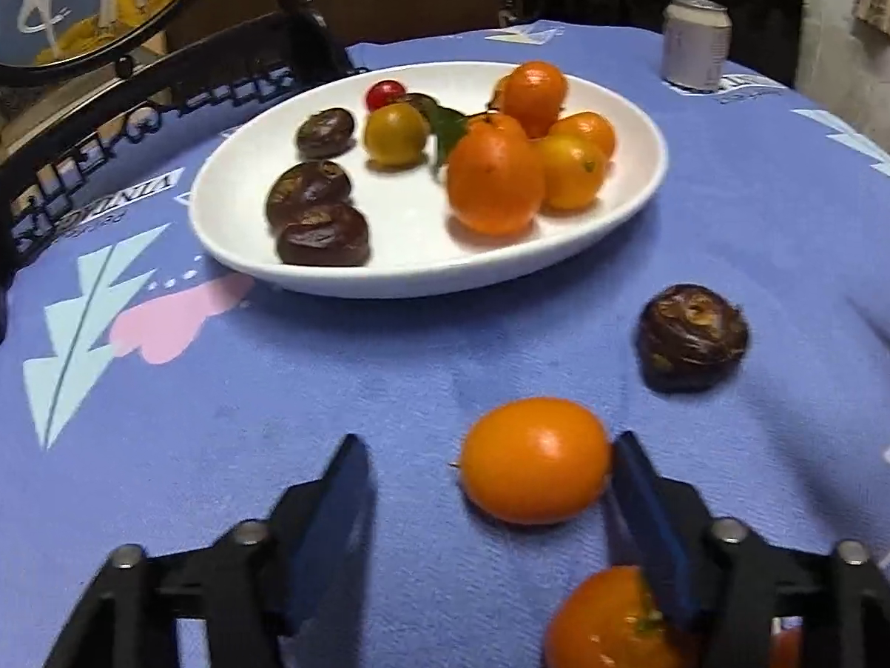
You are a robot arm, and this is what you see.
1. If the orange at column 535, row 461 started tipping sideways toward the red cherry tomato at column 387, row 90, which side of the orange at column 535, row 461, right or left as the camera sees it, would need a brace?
left
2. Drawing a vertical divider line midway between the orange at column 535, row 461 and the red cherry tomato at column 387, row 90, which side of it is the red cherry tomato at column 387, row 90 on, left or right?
left
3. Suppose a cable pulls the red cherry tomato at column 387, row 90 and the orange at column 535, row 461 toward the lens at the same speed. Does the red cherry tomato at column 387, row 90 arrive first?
no
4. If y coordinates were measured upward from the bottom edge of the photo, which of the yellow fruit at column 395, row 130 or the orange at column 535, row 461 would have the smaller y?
the orange
